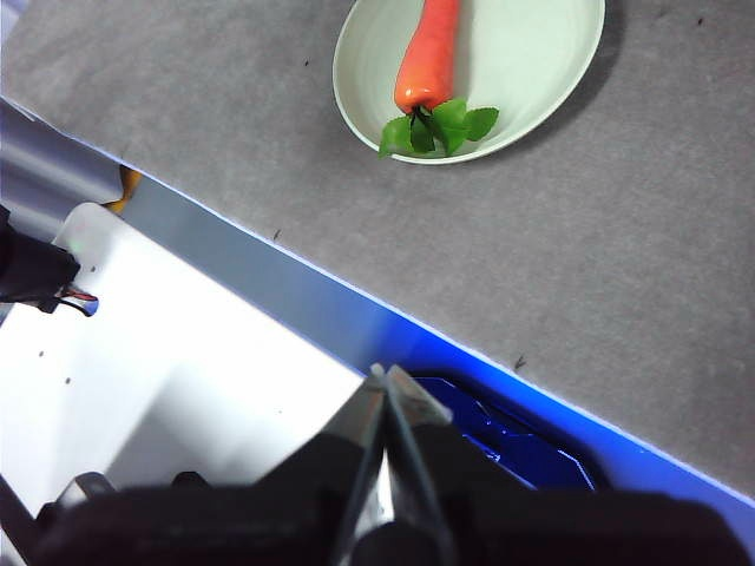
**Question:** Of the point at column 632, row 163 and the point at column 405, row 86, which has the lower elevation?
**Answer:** point at column 632, row 163

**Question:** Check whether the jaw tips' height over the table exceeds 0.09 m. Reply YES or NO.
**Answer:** YES

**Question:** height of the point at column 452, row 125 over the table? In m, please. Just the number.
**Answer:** 0.034

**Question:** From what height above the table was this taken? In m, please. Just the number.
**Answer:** 0.332

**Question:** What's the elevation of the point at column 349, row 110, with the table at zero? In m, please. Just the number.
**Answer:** 0.024

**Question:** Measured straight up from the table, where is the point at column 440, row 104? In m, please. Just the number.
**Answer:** 0.038

